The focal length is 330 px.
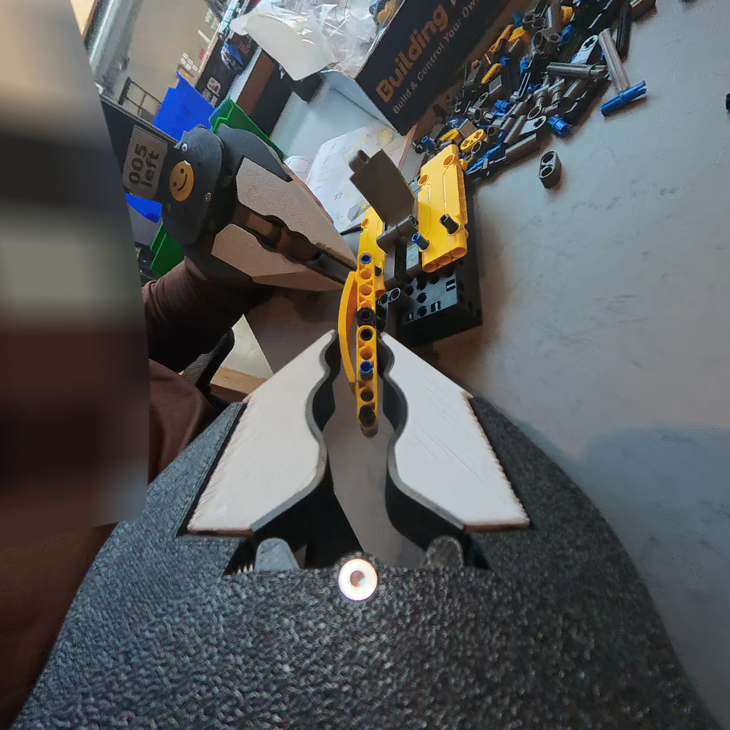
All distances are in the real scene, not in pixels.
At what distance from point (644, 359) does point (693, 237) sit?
0.153 feet

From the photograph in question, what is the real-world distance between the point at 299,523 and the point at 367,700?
1.30 inches

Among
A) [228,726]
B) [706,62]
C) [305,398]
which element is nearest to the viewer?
[228,726]

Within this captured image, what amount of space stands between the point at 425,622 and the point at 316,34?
39.1 centimetres

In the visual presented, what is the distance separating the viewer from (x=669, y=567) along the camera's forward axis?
0.310ft

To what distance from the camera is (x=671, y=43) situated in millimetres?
146

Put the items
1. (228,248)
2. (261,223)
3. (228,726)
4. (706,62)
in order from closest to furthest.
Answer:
1. (228,726)
2. (706,62)
3. (228,248)
4. (261,223)

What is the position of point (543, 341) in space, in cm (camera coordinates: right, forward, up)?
(7.6, 14.2, 1.0)

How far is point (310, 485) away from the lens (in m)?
0.070

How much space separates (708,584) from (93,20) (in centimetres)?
723.3

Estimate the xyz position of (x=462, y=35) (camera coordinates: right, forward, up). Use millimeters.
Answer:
(71, 245, 240)

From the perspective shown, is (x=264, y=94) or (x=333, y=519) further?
(x=264, y=94)

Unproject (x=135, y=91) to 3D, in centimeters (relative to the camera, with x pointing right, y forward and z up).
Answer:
(-329.4, 470.4, 389.1)

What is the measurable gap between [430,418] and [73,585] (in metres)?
0.314

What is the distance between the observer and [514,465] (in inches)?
3.01

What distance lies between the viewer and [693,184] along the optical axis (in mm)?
123

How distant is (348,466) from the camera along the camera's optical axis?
0.662 ft

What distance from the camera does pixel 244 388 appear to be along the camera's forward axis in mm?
1054

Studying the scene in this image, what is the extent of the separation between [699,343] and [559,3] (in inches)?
8.24

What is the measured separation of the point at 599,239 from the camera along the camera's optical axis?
14.0 cm

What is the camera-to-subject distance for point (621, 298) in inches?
4.98

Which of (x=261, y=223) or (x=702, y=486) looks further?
(x=261, y=223)

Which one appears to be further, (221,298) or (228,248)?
(221,298)
